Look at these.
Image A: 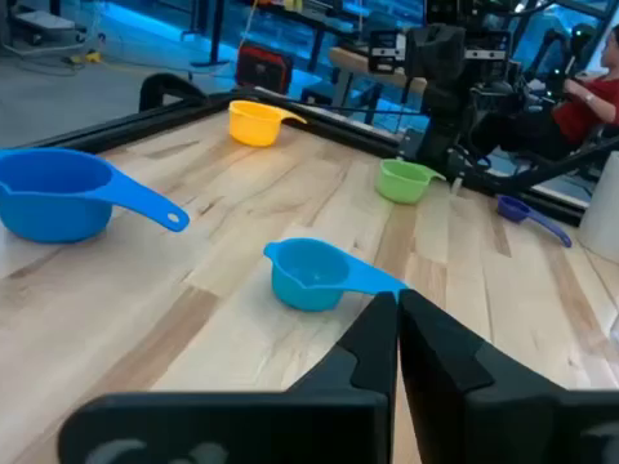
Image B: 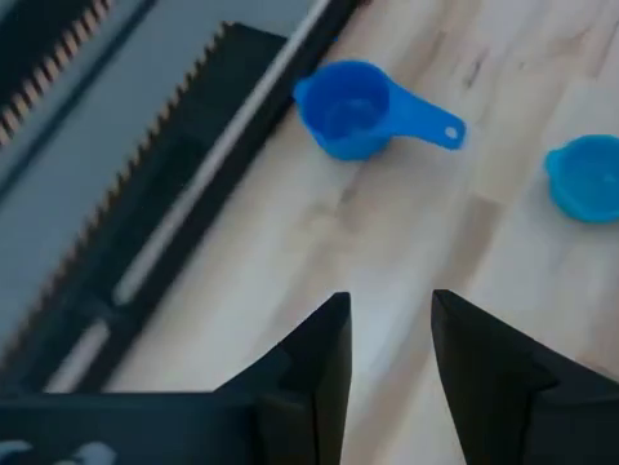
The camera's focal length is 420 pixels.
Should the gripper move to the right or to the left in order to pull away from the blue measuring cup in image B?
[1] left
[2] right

1

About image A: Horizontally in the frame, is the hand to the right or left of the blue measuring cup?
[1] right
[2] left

1

